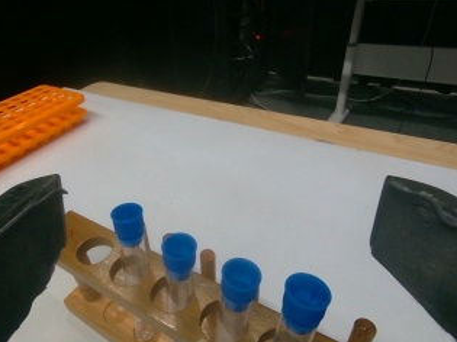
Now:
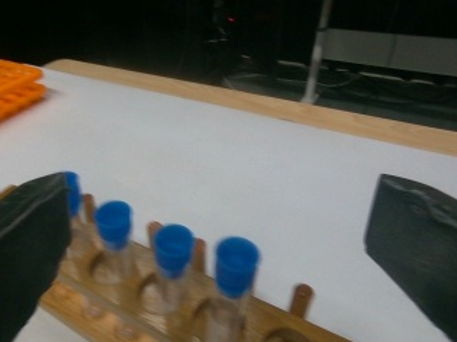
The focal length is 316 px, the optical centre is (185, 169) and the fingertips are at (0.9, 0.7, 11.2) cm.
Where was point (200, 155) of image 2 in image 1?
[238, 178]
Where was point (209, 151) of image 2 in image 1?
[247, 174]
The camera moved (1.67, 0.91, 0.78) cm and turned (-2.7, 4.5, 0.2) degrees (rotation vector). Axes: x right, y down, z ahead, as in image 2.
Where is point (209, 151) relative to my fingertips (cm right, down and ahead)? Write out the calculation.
Same point in image 1: (247, 174)
Lens distortion: small
Corrected for the turn = (247, 174) rotated by (2.7, -4.5, -0.2) degrees = (222, 159)
Parallax in x = 222 − 209 = 13 px
Pixels from centre = 222 − 185 = 37 px
Depth = (focal length × move right − pixels from centre × move ahead) ÷ parallax = (316 × 1.67 − 37 × 0.78) ÷ 13 = (527.72 − 28.86) ÷ 13 = 498.86 ÷ 13 = 38.4 cm
Right of the camera = (x − centre x) × depth ÷ focal length = (209 − 185) × 38.4 ÷ 316 = 2.9 cm
Down from the camera = (y − centre y) × depth ÷ focal length = (151 − 169) × 38.4 ÷ 316 = -2.2 cm
Offset = (right, down, depth) − fingertips = (2.9, -2.2, 38.4) − (0.9, 0.7, 11.2) = (2.0, -2.9, 27.2) cm
Is that point where the fingertips would close? no
